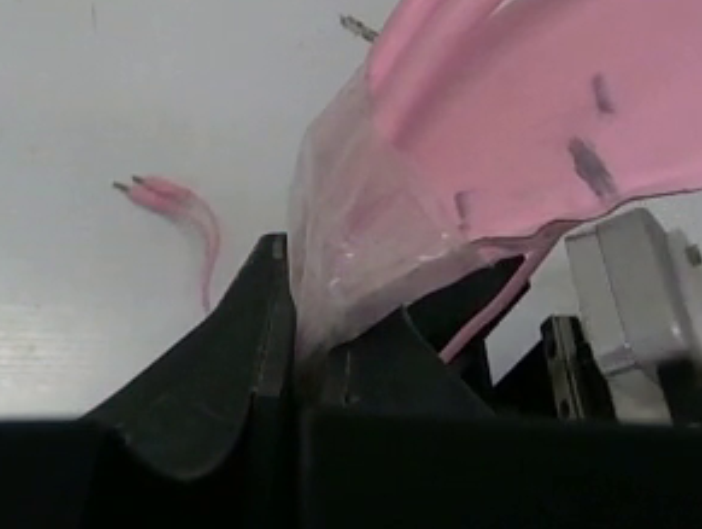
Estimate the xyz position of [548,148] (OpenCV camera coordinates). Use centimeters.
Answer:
(2.1, -1.2, 10.1)

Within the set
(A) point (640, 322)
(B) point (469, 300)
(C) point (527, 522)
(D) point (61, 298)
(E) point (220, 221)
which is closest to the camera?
(C) point (527, 522)

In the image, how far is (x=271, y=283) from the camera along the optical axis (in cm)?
12.0

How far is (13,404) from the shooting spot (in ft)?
1.724

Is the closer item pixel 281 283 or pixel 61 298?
pixel 281 283

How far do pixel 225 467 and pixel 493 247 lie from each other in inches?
1.75

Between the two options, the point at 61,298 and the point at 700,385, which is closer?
the point at 700,385

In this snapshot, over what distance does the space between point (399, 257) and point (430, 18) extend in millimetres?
30

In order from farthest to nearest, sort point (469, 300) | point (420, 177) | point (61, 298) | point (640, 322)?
point (61, 298) → point (469, 300) → point (640, 322) → point (420, 177)

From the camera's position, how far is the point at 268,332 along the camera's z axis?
10.4 cm

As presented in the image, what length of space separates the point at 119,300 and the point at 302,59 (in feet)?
0.638

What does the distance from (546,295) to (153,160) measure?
0.257 meters

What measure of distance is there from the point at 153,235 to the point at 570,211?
48.7cm

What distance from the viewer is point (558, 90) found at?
0.343 feet

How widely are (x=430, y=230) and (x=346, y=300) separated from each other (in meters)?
0.011

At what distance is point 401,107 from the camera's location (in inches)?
4.12

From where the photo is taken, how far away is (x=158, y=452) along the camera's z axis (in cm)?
7.1

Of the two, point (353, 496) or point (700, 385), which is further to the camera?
point (700, 385)

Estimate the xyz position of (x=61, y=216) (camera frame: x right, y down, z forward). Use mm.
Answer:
(-167, -28, 550)

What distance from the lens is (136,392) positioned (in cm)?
8.8

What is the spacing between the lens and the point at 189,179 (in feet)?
1.891

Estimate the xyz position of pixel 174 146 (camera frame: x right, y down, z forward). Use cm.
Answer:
(-10.8, -7.3, 57.7)

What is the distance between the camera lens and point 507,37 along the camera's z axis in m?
0.109
